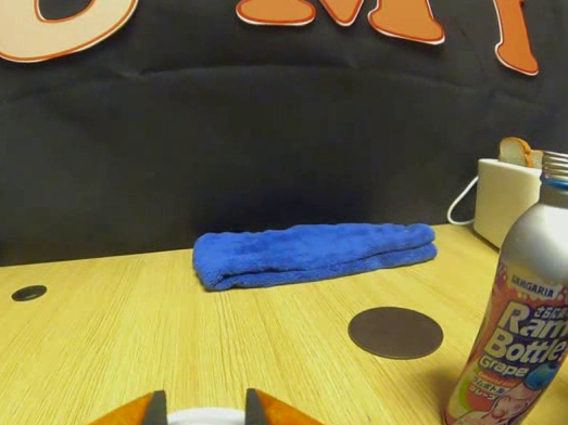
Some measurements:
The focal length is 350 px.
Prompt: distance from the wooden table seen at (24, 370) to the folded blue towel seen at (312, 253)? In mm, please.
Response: 391

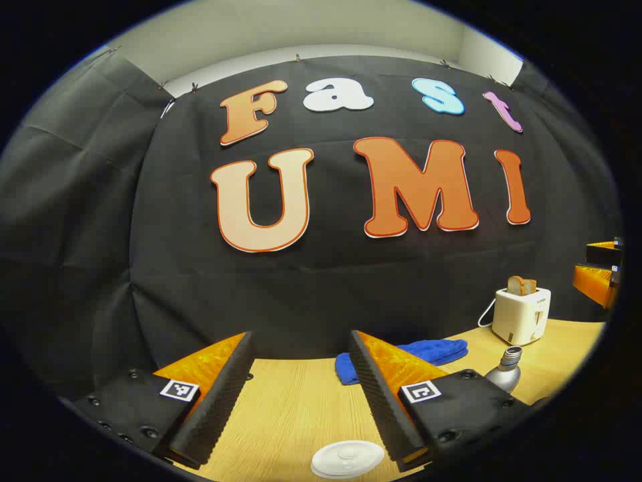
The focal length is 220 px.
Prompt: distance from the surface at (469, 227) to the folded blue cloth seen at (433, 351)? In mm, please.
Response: 400

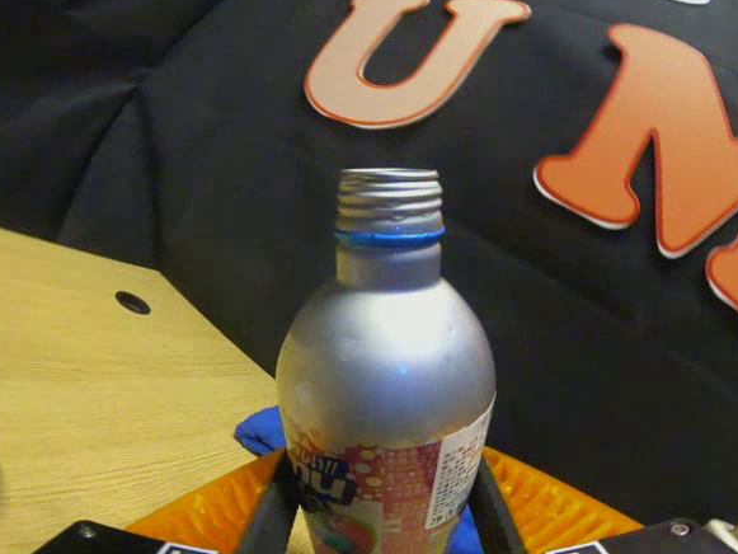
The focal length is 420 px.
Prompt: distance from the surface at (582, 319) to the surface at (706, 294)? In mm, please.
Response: 139

